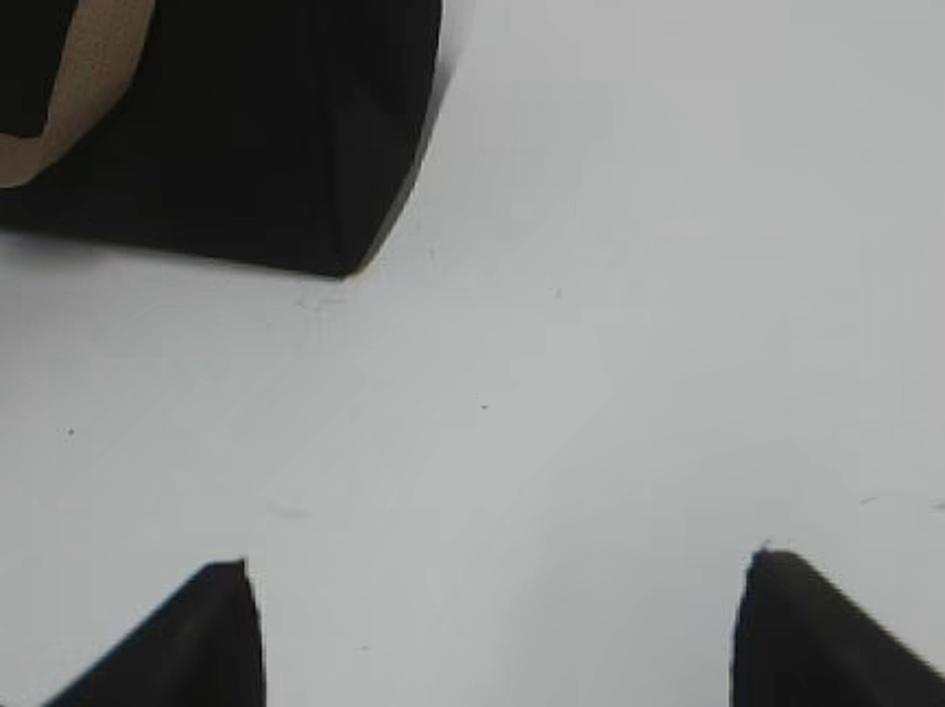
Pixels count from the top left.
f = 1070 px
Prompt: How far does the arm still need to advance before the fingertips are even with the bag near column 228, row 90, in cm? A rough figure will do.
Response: 30

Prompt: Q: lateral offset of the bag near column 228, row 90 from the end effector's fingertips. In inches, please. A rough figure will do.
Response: left by 4

